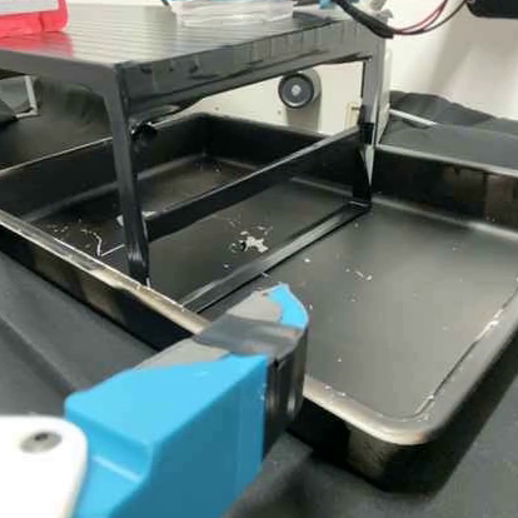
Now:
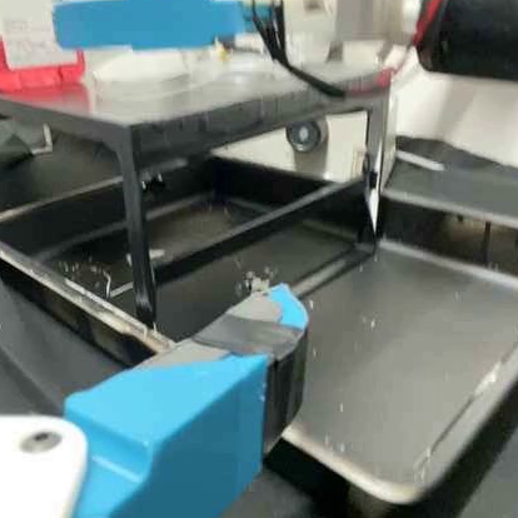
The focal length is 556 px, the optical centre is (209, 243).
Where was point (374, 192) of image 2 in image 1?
[370, 146]
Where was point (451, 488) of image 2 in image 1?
[452, 433]
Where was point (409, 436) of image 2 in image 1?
[409, 384]
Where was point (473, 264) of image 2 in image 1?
[469, 217]
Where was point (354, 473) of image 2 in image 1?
[356, 419]
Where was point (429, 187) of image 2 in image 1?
[425, 141]
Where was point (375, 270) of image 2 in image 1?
[371, 226]
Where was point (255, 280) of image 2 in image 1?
[249, 239]
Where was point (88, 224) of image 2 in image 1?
[76, 185]
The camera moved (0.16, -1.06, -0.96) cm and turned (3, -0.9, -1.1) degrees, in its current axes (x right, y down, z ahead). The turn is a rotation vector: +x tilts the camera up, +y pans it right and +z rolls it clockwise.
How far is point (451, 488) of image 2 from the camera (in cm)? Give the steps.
Same point in image 1: (452, 433)
Lens distortion: too large to triangulate
Estimated depth ~ 25.9 cm
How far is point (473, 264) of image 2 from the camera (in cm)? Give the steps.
Same point in image 1: (469, 217)
Lens distortion: small
With the camera's turn undone = (469, 217) rotated by (-3, 0.9, 1.1) degrees = (480, 251)
Shift in y = 251 - 264 = -13 px
Pixels from centre = 251 - 243 = 8 px
Depth = (focal length * move down - pixels from centre * move ahead) / shift = (556 * (-1.06) - 8 * (-0.96)) / (-13) = (-589.36 - (-7.68)) / (-13) = -581.68 / (-13) = 44.7 cm
